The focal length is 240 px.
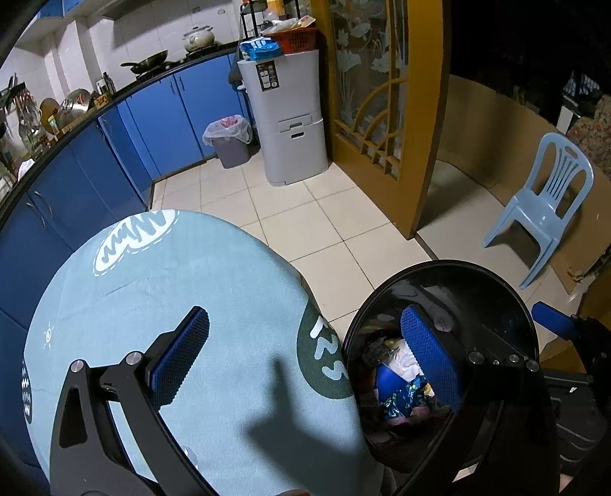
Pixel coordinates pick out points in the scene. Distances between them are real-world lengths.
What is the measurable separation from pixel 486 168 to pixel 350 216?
0.93 metres

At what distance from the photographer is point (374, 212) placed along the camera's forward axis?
1.06 m

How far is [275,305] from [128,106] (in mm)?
1713

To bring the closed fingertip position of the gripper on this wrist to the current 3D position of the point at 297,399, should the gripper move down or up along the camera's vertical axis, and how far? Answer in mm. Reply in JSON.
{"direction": "down", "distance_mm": 74}

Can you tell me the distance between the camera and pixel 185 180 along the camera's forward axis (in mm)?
1486

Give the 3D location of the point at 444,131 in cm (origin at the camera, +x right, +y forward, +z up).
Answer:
(88.7, 118.0, 73.2)

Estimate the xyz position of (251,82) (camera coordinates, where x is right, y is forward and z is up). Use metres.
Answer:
(-0.234, 0.830, 0.710)

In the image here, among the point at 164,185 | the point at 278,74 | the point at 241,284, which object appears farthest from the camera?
the point at 164,185

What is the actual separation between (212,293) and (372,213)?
3.174 feet

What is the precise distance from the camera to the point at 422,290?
241 millimetres

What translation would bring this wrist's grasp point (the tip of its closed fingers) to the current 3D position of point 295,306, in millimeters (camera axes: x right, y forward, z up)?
(-7, 58, -15)

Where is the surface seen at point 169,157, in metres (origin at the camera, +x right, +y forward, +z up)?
(-0.997, 1.436, 0.654)

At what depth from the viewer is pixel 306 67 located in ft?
2.71

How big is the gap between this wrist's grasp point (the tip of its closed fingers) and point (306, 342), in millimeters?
54

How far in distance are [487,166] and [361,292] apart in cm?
110.0

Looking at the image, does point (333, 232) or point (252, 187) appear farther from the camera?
point (252, 187)

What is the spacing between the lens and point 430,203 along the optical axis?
3.342ft

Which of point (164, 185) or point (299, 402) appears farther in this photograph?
point (164, 185)

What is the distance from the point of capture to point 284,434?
124 millimetres

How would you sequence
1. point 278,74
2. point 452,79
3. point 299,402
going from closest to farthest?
point 299,402
point 278,74
point 452,79

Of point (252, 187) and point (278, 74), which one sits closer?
point (278, 74)

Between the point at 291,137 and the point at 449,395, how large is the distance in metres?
1.19

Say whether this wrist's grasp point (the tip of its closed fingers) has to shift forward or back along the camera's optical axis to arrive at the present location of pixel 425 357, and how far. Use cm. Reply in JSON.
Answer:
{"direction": "back", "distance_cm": 4.8}

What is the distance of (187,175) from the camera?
152.1 cm

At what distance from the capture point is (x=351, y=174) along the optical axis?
3.954 feet

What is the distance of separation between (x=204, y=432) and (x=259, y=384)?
0.06 m

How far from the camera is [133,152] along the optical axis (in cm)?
122.3
